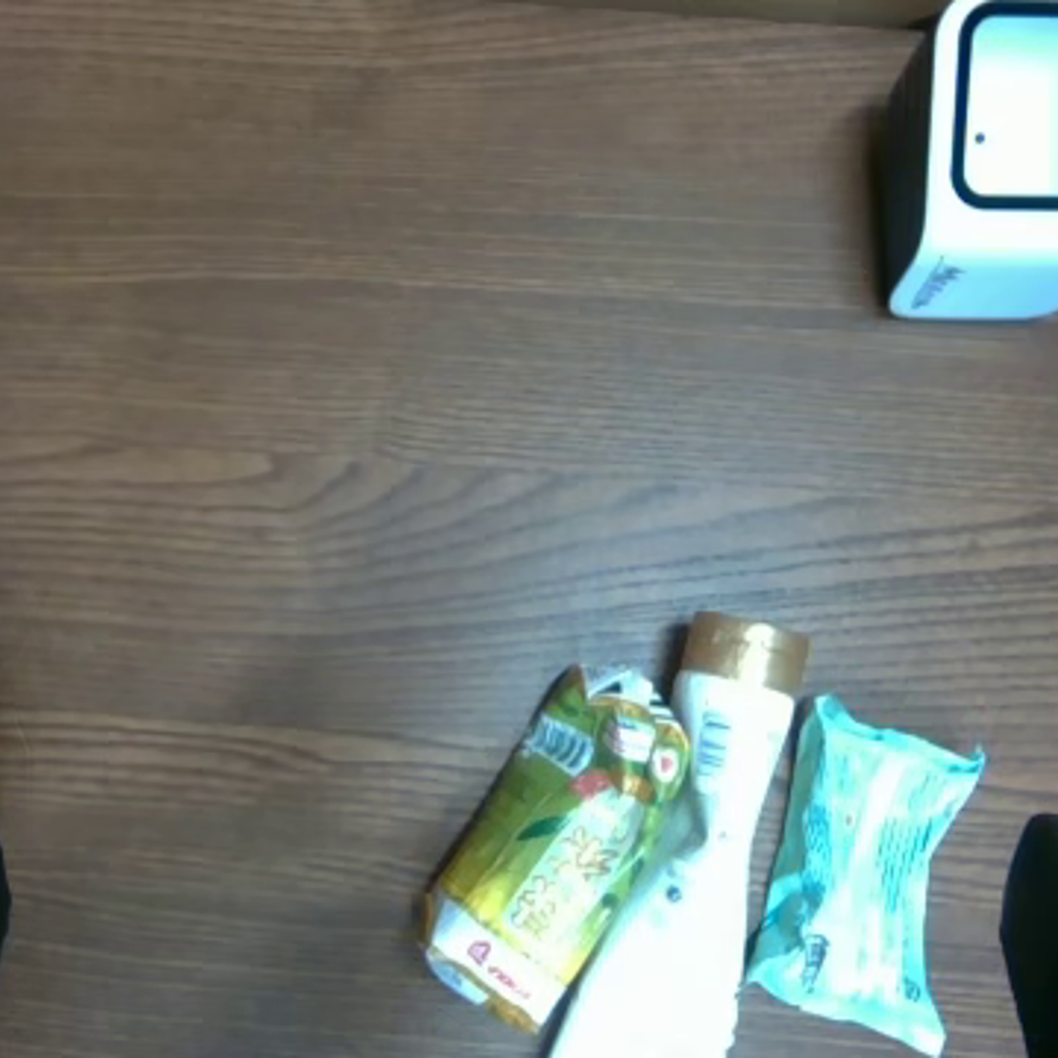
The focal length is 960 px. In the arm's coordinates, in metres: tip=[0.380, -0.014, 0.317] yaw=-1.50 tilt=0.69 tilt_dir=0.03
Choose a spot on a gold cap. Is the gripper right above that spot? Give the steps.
Gold cap: pixel (750, 650)
Spot straight below the gripper: (458, 786)
Offset right in the image ≈ 0.113 m
Offset up in the image ≈ 0.054 m
Image right, in the arm's axes = (cos(yaw), sin(yaw)) = (cos(-1.50), sin(-1.50)) = (0.071, -0.997)
Image up, in the arm's axes = (-sin(yaw), cos(yaw)) = (0.997, 0.071)
Move = offset right · image right + offset up · image up = 0.113 · (0.071, -0.997) + 0.054 · (0.997, 0.071) = (0.062, -0.109) m
New position = tip + move = (0.380, -0.014) + (0.062, -0.109) = (0.442, -0.123) m
Distance to move = √(0.062² + (-0.109)²) = 0.125 m
Lined up (within 0.02 m)? 0.125 ≥ 0.02, so no
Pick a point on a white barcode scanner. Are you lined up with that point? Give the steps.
White barcode scanner: pixel (1009, 127)
Spot straight below the gripper: (458, 786)
Offset right in the image ≈ 0.227 m
Offset up in the image ≈ 0.275 m
Image right, in the arm's axes = (cos(yaw), sin(yaw)) = (cos(-1.50), sin(-1.50)) = (0.071, -0.997)
Image up, in the arm's axes = (-sin(yaw), cos(yaw)) = (0.997, 0.071)
Move = offset right · image right + offset up · image up = 0.227 · (0.071, -0.997) + 0.275 · (0.997, 0.071) = (0.290, -0.207) m
New position = tip + move = (0.380, -0.014) + (0.290, -0.207) = (0.670, -0.221) m
Distance to move = √(0.290² + (-0.207)²) = 0.356 m
Lined up (within 0.02 m)? 0.356 ≥ 0.02, so no
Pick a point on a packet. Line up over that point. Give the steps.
Packet: pixel (533, 883)
Spot straight below the gripper: (458, 786)
Offset right in the image ≈ 0.029 m
Offset up in the image ≈ -0.034 m
Image right, in the arm's axes = (cos(yaw), sin(yaw)) = (cos(-1.50), sin(-1.50)) = (0.071, -0.997)
Image up, in the arm's axes = (-sin(yaw), cos(yaw)) = (0.997, 0.071)
Move = offset right · image right + offset up · image up = 0.029 · (0.071, -0.997) + (-0.034) · (0.997, 0.071) = (-0.032, -0.031) m
New position = tip + move = (0.380, -0.014) + (-0.032, -0.031) = (0.348, -0.045) m
Distance to move = √((-0.032)² + (-0.031)²) = 0.045 m
Lined up before the move (within 0.02 m)? 0.045 ≥ 0.02, so no
